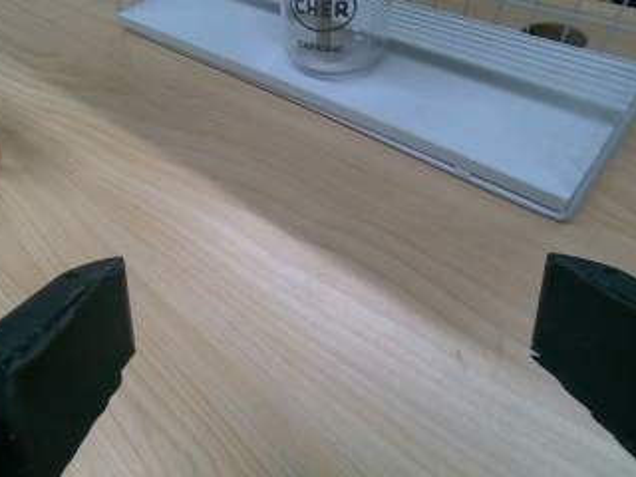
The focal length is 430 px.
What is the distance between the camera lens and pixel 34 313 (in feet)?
0.204

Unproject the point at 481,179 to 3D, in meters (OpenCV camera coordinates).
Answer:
(0.090, -0.032, 0.244)

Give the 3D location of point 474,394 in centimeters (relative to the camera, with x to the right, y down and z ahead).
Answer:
(6.2, 6.2, 17.6)

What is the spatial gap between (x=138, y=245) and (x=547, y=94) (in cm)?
26.1

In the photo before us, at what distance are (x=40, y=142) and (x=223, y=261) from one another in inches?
6.86

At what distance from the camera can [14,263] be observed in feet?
0.718

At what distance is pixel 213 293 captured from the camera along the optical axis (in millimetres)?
206

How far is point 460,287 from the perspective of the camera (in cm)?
20.7

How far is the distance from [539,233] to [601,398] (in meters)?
0.167

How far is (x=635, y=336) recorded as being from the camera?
0.225 feet

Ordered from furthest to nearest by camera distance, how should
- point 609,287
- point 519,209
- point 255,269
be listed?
point 519,209 > point 255,269 > point 609,287

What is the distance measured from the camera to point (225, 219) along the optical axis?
0.775 ft

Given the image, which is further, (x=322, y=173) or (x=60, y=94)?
(x=60, y=94)

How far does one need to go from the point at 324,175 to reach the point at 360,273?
0.238ft

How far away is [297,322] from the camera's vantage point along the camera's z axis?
195mm

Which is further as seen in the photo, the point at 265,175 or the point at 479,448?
the point at 265,175

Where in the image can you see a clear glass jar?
(336,32)

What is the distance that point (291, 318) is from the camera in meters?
0.197
